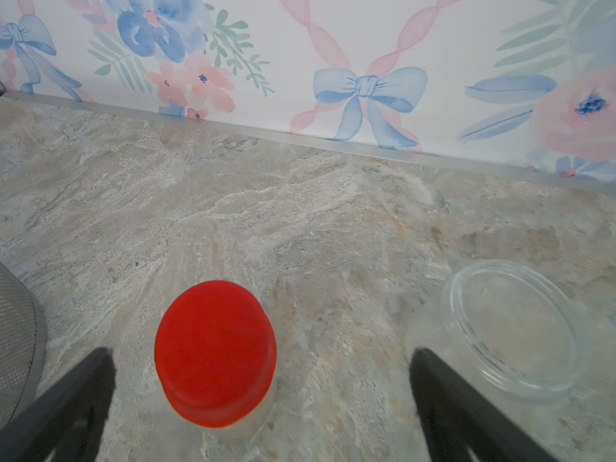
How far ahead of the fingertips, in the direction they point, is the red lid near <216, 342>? 5.8 cm
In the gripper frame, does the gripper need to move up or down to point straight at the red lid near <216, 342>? down
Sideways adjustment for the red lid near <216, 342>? left by 2.9 cm
